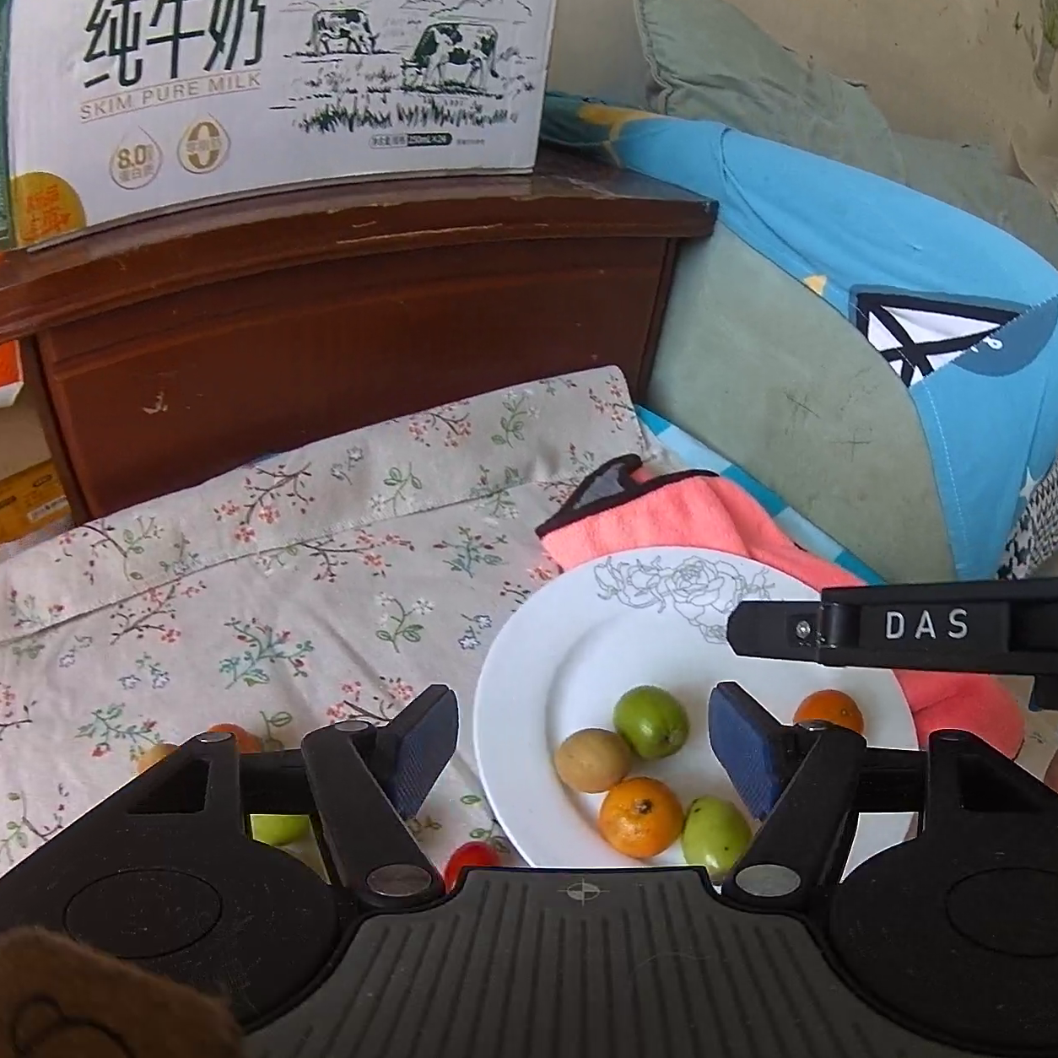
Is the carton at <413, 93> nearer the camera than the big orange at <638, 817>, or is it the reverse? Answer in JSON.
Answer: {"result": "big orange"}
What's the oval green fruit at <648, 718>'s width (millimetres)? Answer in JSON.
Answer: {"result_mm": 32}
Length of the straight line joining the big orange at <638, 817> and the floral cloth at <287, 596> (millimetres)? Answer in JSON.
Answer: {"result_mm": 212}
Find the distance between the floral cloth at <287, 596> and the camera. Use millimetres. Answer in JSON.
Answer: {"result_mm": 307}
